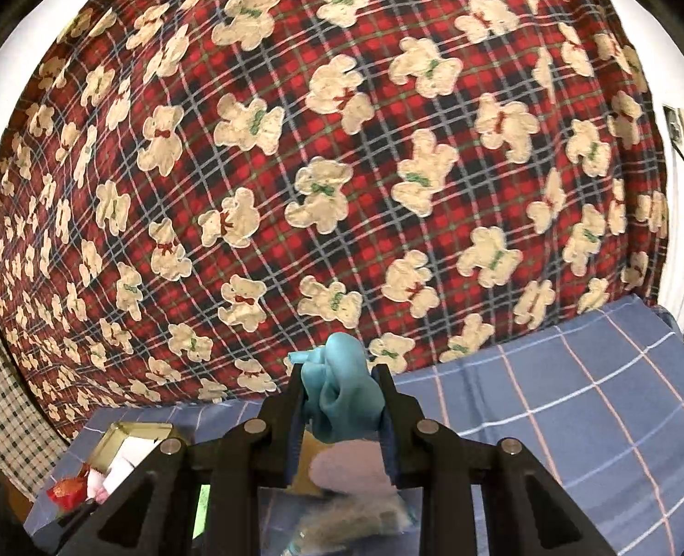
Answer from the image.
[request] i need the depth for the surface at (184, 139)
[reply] Maybe 9.0 in.
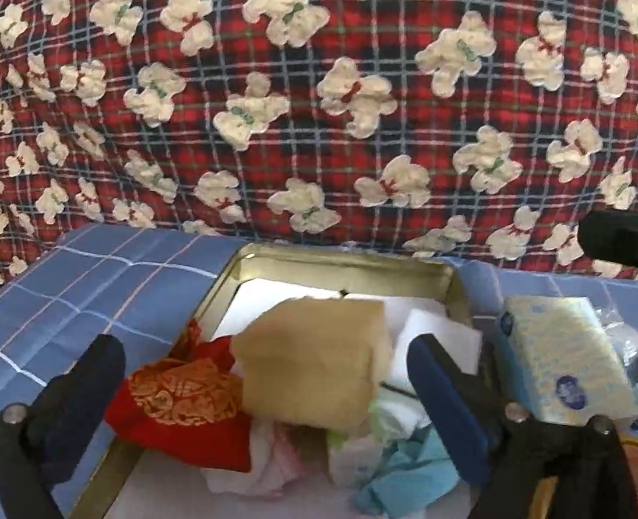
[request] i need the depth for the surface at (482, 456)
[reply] Maybe 2.7 in.
